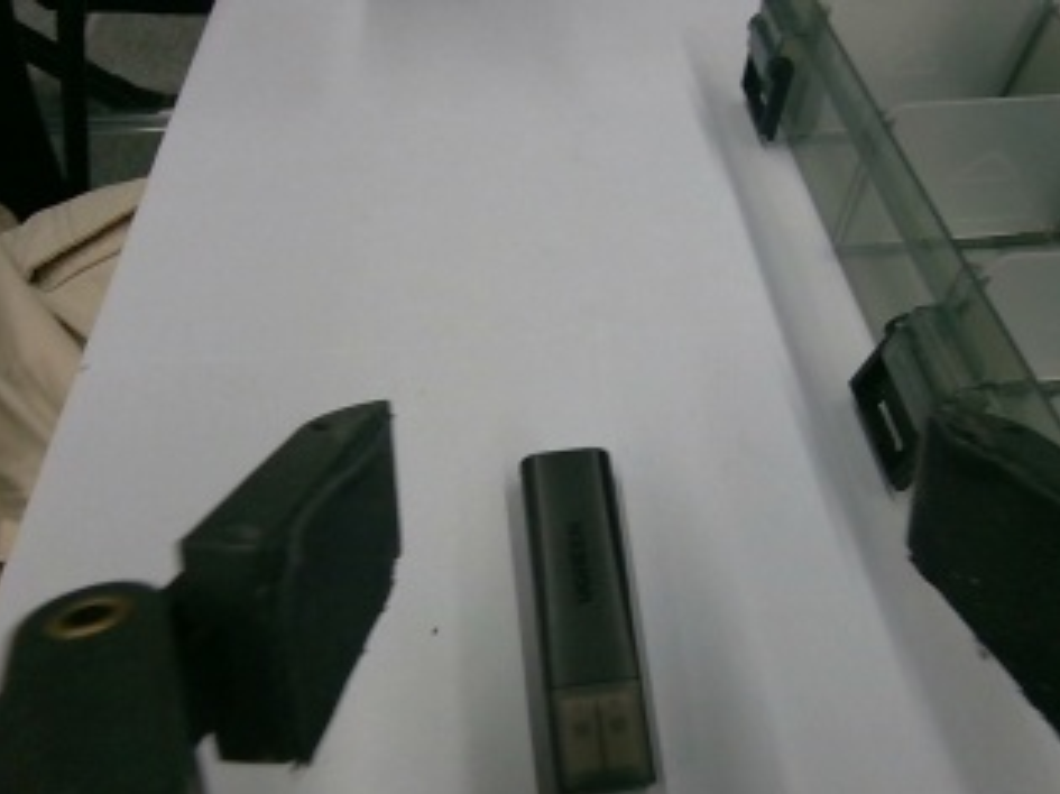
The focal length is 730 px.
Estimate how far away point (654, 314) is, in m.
0.181
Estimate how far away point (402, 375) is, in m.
0.169
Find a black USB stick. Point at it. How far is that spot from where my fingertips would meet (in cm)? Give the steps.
Where the fingertips would meet: pixel (648, 445), depth ≈ 11.2 cm
Black USB stick: pixel (593, 694), depth ≈ 12.2 cm
Ahead = object depth − fingertip depth = 12.2 − 11.2 = 1.0 cm
Right of the fingertips ≈ -0.8 cm
Down from the fingertips ≈ 4.2 cm
Total distance = √(ahead² + right² + down²) = √(1.0² + (-0.8)² + 4.2²) = 4.4 cm
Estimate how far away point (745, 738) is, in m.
0.126
